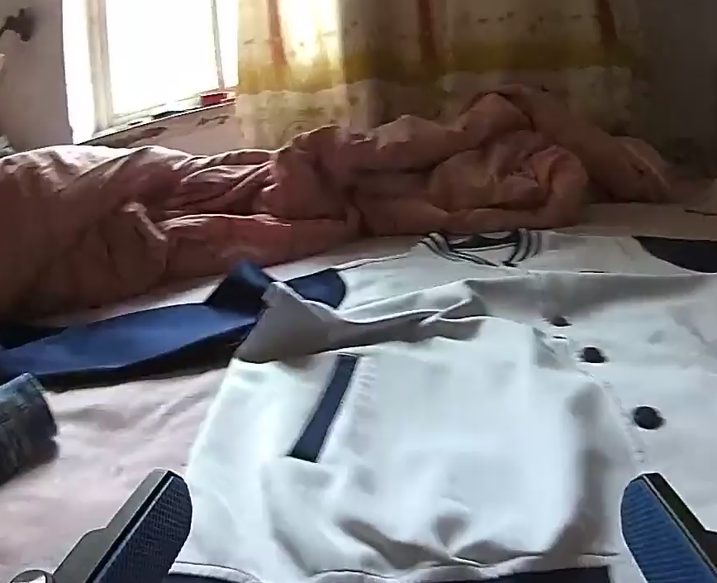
(1) How far does pixel (x=684, y=469) lie from the point of view of this shot in metres? Format: JSON
Solution: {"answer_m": 0.243}
(2) Next, the distance between pixel (x=595, y=117) and pixel (x=500, y=222). In metres, please. Format: JSON
Solution: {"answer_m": 0.662}
(3) Which has the larger distance to the camera, pixel (x=640, y=212) or pixel (x=606, y=294)? Format: JSON
Solution: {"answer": "pixel (x=640, y=212)"}
(4) Depth of pixel (x=595, y=117) from the viewer in metres? Format: JSON
Solution: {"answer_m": 1.232}
(5) How far away does pixel (x=500, y=222) sit from the point where this was shot in metres? Format: JSON
Solution: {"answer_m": 0.850}
(6) Guess how far pixel (x=588, y=259) is from the lens. In metres, please. Format: JSON
Solution: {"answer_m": 0.690}
(7) Camera-to-pixel (x=38, y=554) range in metres? Format: JSON
Solution: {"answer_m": 0.197}
(8) Measure how far pixel (x=38, y=554) and pixel (x=684, y=469) are from each other. In metres, please. Format: JSON
Solution: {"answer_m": 0.363}
